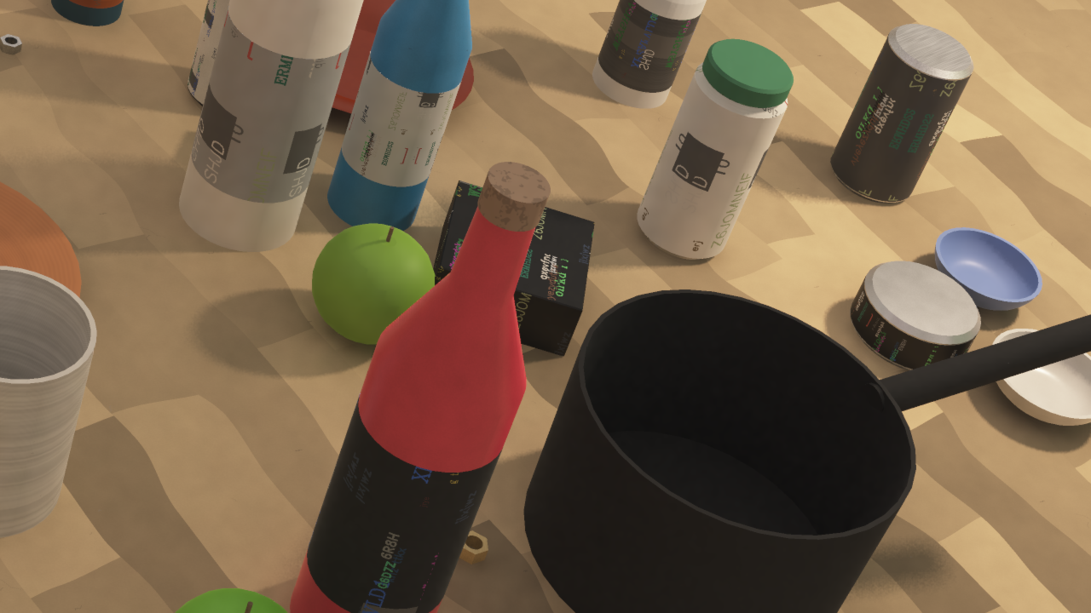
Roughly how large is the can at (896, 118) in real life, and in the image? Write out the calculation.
Physical size ≈ 13.4 cm
Edge pixels: (859, 195), (941, 30)
Size in the image = sqrt((941 - 859)^2 + (195 - 30)^2) = 184 px
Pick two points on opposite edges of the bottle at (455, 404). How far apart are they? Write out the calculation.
Physical size ≈ 7.4 cm
Edge pixels: (367, 374), (511, 424)
Size in the image = sqrt((511 - 367)^2 + (424 - 374)^2) = 152 px
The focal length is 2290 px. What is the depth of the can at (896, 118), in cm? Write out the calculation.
Distance from the camera = focal length * physical size / size in the image = 2290 * 13.4 / 184 = 166.8 cm
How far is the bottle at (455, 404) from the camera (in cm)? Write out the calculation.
Distance from the camera = focal length * physical size / size in the image = 2290 * 7.4 / 152 = 111.5 cm
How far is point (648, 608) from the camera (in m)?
1.247
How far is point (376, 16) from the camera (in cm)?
166.8
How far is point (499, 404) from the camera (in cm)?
109.5
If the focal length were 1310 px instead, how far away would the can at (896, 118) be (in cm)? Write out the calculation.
Distance from the camera = focal length * physical size / size in the image = 1310 * 13.4 / 184 = 95.4 cm
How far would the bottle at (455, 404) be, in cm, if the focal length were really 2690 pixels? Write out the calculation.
Distance from the camera = focal length * physical size / size in the image = 2690 * 7.4 / 152 = 131.0 cm
